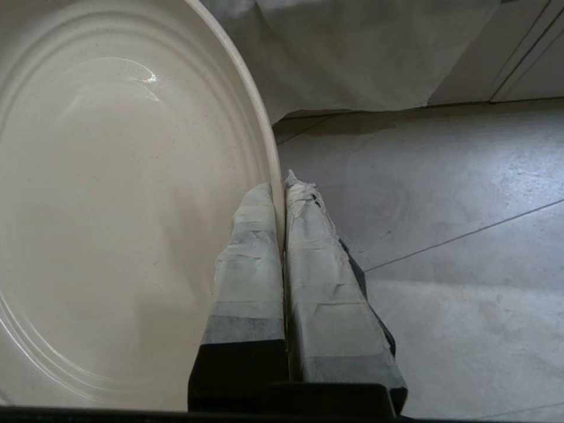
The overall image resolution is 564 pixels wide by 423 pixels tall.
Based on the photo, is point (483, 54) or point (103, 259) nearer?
point (103, 259)

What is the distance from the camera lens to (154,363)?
17.2cm

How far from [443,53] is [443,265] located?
452 mm

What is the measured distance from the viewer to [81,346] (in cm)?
18.2

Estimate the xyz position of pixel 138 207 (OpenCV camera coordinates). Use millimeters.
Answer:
(-68, -2, 176)

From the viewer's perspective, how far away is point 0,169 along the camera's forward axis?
7.43 inches

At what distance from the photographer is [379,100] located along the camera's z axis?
544 mm

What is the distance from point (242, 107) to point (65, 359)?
15.3 centimetres

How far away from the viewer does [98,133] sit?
0.178 metres

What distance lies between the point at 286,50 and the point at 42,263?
0.361 metres

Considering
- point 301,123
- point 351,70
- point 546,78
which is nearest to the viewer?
point 351,70

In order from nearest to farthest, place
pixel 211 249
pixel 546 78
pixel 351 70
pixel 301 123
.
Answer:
1. pixel 211 249
2. pixel 351 70
3. pixel 546 78
4. pixel 301 123

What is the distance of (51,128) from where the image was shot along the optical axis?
7.18 inches

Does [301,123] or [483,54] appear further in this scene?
[301,123]

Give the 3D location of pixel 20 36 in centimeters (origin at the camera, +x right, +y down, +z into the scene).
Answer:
(-12.3, -8.3, 16.9)

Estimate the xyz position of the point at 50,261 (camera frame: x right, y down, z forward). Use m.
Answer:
(-0.121, 0.026, 0.187)

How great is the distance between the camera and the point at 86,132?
179 mm

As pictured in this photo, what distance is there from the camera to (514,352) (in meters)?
0.734

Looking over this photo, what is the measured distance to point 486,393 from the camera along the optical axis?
2.453ft

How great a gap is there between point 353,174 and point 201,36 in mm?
696

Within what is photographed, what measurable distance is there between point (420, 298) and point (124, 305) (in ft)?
2.331

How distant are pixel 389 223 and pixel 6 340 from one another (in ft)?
2.357

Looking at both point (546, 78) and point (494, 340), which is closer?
point (546, 78)
